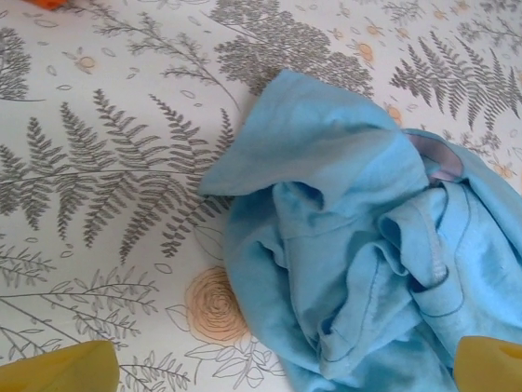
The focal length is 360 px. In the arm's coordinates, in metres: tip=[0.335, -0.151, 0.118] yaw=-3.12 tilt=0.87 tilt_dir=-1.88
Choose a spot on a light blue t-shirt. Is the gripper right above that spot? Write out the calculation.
Light blue t-shirt: at (378, 247)
Going straight down, the gripper lands at: (213, 357)
Error right in the picture ~ 0.074 m
Error up in the picture ~ 0.051 m
Picture right, in the arm's axes = (cos(yaw), sin(yaw)) = (cos(-3.12), sin(-3.12)) = (-1.000, -0.022)
Picture up, in the arm's axes = (-sin(yaw), cos(yaw)) = (0.022, -1.000)
Move = error right * picture right + error up * picture up = 0.074 * (-1.000, -0.022) + 0.051 * (0.022, -1.000) = (-0.073, -0.053) m
New position = tip + move = (0.335, -0.151) + (-0.073, -0.053) = (0.262, -0.204) m
Length of the move = sqrt((-0.073)**2 + (-0.053)**2) = 0.090 m
Lined up (within 0.02 m)? 0.090 >= 0.02, so no
